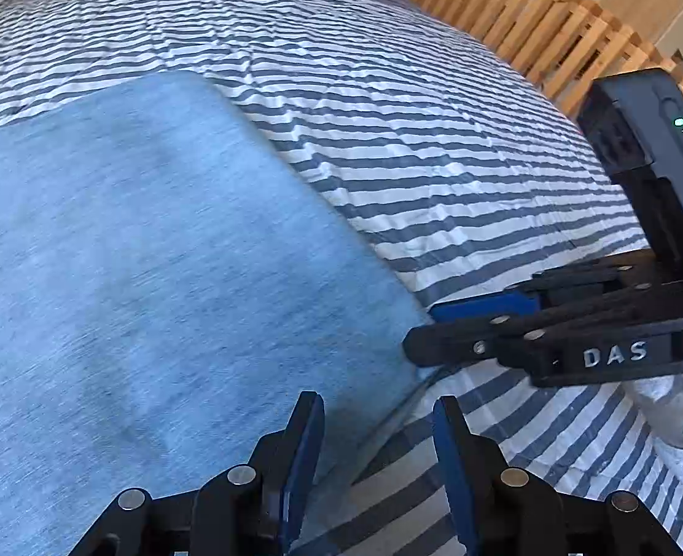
Q1. Say the depth of point (457, 353). [inches] Round it.
A1. 6 inches

Q2. Judging by depth only, is point (583, 371) nearer to the viewer than point (501, 528)? Return a boolean.
A2. False

Q3. For this image, determine the depth of point (212, 103). [inches] Round it.
A3. 10 inches

Q4. Looking at this photo, what's the depth of point (146, 43) (inches)? Round it.
A4. 11 inches

Q5. how far away is point (246, 176) from the camera in this shot
[inches] Round it.
A5. 9 inches

Q6. Calculate the distance from point (198, 515) to point (212, 103). [inches] Round it.
A6. 11 inches

